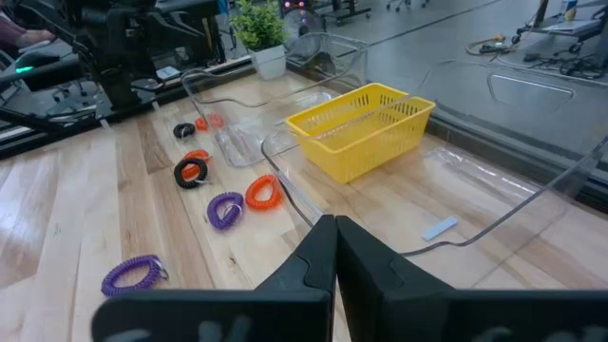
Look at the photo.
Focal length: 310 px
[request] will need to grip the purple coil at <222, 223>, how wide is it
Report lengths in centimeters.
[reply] 4.9 cm
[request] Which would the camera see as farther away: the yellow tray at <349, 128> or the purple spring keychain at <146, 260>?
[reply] the yellow tray
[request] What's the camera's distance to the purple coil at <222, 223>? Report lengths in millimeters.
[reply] 334 mm
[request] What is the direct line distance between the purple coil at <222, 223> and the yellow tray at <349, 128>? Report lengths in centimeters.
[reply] 22.1 cm
